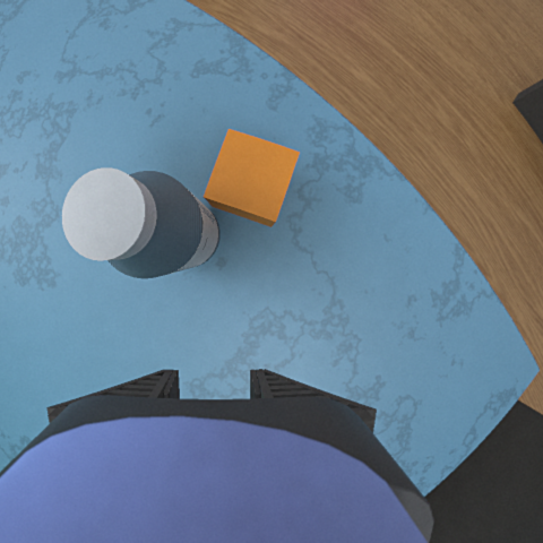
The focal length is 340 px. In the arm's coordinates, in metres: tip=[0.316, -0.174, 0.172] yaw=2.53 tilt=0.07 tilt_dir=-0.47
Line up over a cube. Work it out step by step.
Cube: at (250, 178)
Spot straight below the gripper: (232, 325)
Offset right in the picture ≈ 0.014 m
Offset up in the picture ≈ 0.098 m
Picture right, in the arm's axes = (cos(yaw), sin(yaw)) = (cos(2.53), sin(2.53)) = (-0.819, 0.574)
Picture up, in the arm's axes = (-sin(yaw), cos(yaw)) = (-0.574, -0.819)
Move = offset right · picture right + offset up · picture up = 0.014 · (-0.819, 0.574) + 0.098 · (-0.574, -0.819) = (-0.068, -0.072) m
Goal = tip + move = (0.316, -0.174) + (-0.068, -0.072) = (0.248, -0.246) m
Length of the move = √((-0.068)² + (-0.072)²) = 0.099 m
Lined up before moving (within 0.02 m)? 0.099 ≥ 0.02, so no
